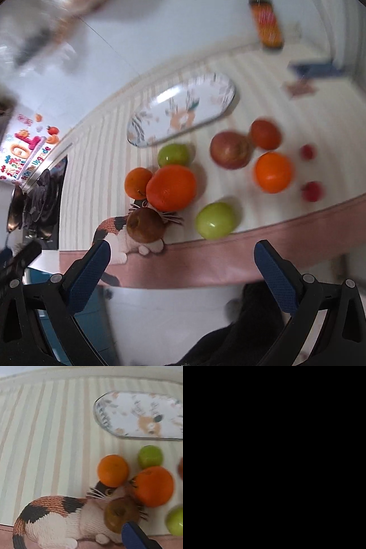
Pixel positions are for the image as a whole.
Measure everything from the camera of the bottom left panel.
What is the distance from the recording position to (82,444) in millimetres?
390

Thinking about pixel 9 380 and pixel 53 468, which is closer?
pixel 53 468

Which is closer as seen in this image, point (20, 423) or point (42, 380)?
point (20, 423)

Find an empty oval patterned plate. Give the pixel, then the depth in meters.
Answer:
[144,418], 0.416 meters

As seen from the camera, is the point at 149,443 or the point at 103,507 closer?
the point at 103,507

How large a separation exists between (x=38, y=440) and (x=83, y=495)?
181 millimetres

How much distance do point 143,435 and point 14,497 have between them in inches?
13.15

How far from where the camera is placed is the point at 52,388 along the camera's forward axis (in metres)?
0.496

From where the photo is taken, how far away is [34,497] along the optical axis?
0.331m

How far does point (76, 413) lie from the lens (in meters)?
0.438

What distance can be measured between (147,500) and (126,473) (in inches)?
2.67

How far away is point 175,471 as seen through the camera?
0.353 meters

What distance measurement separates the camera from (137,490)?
0.284 meters

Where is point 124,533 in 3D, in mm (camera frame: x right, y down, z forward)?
(26, 53, 110)

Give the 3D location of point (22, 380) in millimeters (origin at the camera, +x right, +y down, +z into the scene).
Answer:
(-225, -279, 504)

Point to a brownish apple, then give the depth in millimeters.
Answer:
(119, 515), 259 millimeters

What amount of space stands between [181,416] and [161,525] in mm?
297

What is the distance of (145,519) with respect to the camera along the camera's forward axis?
30.6 cm

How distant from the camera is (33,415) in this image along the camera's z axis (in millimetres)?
443
